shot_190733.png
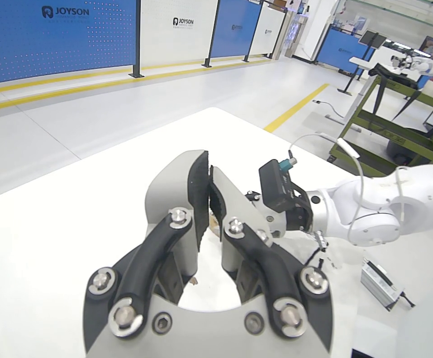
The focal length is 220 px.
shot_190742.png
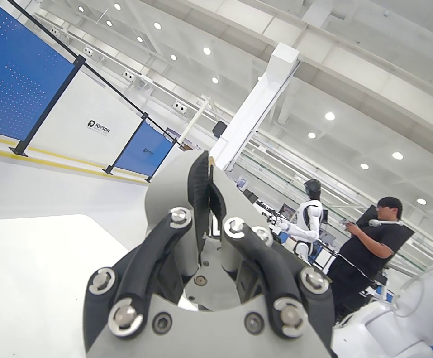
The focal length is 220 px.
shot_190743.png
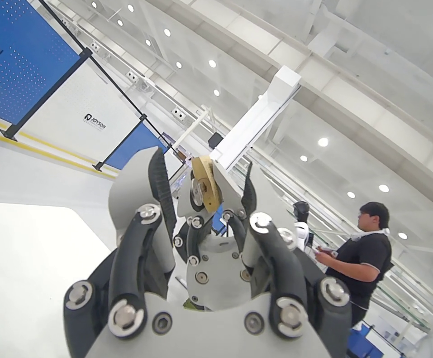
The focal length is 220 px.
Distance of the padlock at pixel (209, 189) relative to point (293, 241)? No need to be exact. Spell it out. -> eight centimetres
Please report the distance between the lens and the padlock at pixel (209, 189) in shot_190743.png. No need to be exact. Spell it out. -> seventeen centimetres
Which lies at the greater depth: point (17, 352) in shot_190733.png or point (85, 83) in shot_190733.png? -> point (85, 83) in shot_190733.png
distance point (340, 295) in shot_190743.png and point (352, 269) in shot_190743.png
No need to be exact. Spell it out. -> one hundred fifty-two centimetres
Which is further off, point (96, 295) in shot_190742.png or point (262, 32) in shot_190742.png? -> point (262, 32) in shot_190742.png
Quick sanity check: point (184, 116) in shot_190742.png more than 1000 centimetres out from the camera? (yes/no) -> no
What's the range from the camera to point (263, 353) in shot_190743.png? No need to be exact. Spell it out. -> six centimetres
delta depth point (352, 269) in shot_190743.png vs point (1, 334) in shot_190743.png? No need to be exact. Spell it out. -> one hundred three centimetres
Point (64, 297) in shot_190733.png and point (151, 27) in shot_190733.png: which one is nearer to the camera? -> point (64, 297) in shot_190733.png
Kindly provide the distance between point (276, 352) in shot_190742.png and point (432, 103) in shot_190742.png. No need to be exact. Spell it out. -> six hundred fifty-five centimetres
